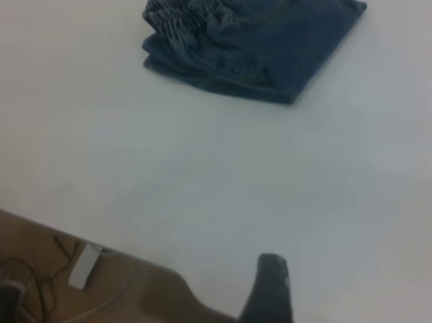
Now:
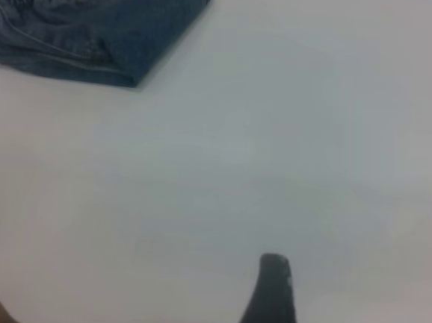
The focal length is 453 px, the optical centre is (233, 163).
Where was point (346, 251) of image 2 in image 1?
out of view
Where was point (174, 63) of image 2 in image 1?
[325, 81]
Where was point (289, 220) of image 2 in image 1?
[430, 243]
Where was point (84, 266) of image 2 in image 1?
[250, 263]
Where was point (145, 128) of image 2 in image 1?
[299, 145]
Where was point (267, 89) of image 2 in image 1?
[416, 110]
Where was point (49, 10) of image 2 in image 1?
[219, 34]
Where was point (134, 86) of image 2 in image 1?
[290, 103]
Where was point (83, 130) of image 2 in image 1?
[247, 144]
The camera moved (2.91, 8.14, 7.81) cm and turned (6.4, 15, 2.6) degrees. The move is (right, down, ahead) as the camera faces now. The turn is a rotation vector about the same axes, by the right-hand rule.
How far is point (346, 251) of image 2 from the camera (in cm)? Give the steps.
In image 1: out of view, so can't triangulate
Depth by eye: about 43.0 cm
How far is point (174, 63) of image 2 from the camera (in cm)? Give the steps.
In image 1: (325, 81)
Lens distortion: small
With the camera's turn undone = (325, 81) rotated by (-6.4, -15, -2.6) degrees = (202, 132)
Parallax in y = 132 - 63 = 69 px
Pixels from centre = 132 - 163 = -31 px
Depth = (focal length * move down - pixels from centre * move ahead) / parallax = (453 * 8.14 - (-31) * 7.81) / 69 = (3687.42 - (-242.11)) / 69 = 3929.53 / 69 = 56.9 cm
